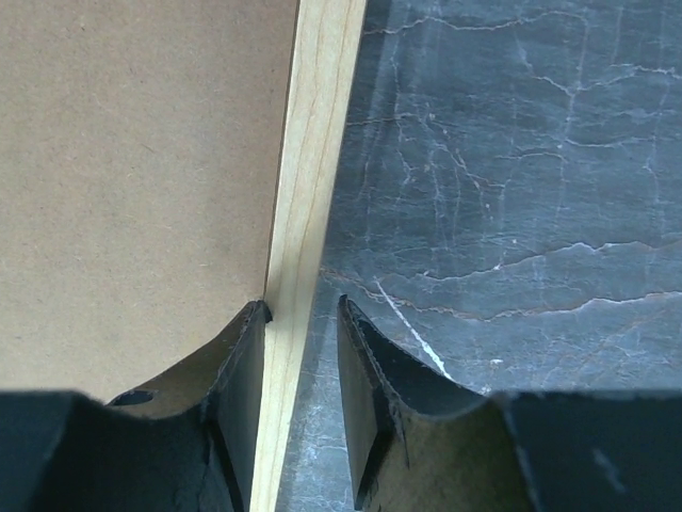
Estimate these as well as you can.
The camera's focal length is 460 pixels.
Question: Which way should I jog the tool to line it up with the brown board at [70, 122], left or right?
Answer: left

Question: remaining end effector advance to the brown board?
Answer: 3.6 centimetres

